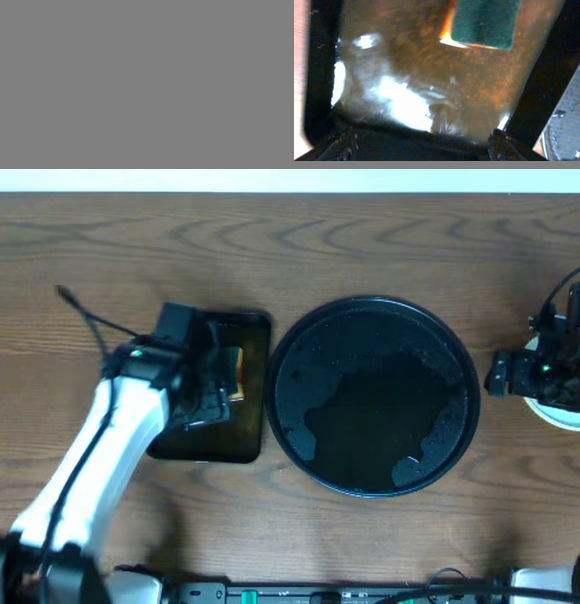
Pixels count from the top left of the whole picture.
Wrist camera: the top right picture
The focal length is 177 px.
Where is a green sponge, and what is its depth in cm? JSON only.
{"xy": [486, 12], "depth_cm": 12.0}
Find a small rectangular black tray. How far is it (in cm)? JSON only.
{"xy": [324, 58], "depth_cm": 14.1}
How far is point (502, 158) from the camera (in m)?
0.083
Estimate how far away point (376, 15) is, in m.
0.145
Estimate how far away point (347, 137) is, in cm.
9.0
